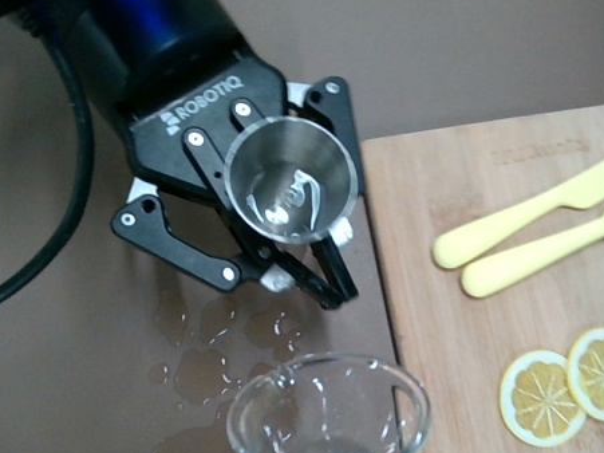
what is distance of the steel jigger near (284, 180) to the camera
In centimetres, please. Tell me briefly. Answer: Close to 20.4 cm.
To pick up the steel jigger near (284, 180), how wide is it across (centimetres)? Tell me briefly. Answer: roughly 4.6 cm
